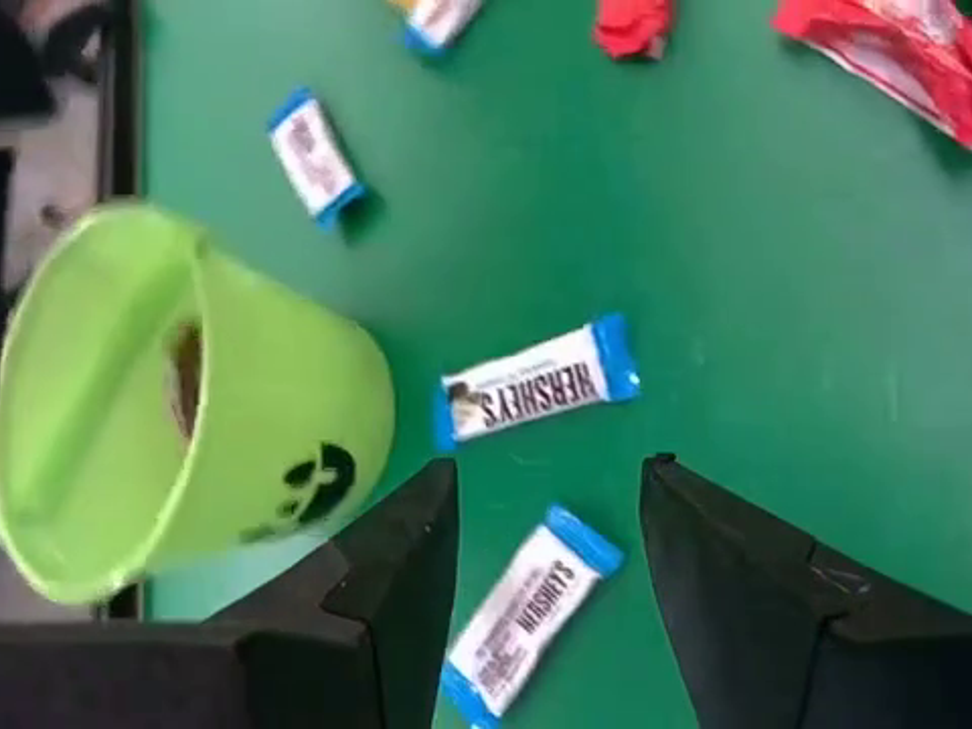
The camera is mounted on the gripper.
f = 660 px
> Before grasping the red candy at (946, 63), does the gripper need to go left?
No.
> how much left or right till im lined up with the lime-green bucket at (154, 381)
Left: 17.9 cm.
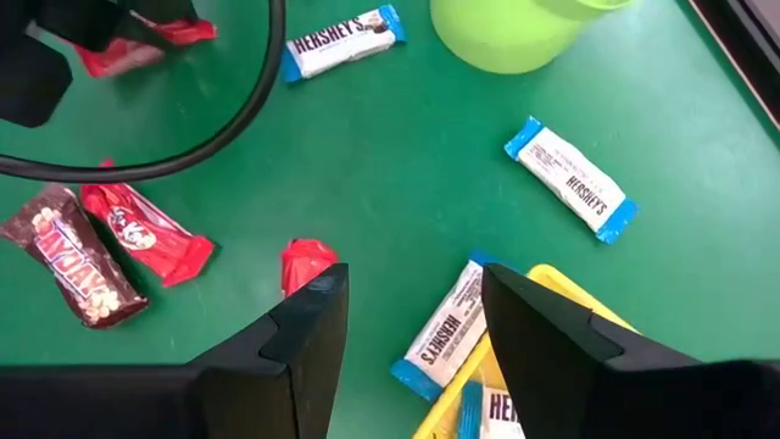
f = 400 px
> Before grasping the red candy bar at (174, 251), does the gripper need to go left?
Yes.
